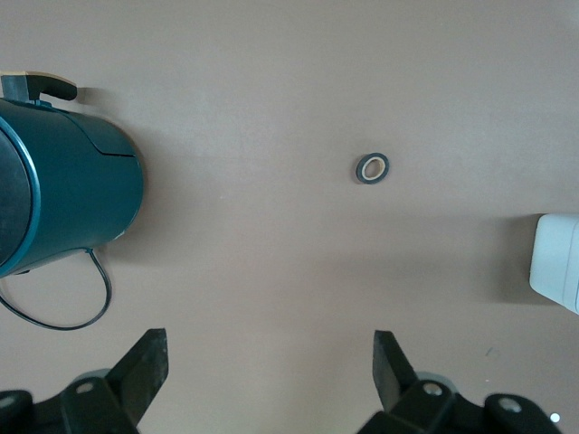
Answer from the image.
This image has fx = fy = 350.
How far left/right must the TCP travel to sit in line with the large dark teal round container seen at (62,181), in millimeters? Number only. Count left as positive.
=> +264
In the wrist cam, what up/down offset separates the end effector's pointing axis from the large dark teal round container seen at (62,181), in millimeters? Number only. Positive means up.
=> +87
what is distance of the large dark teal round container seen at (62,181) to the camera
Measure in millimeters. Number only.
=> 415
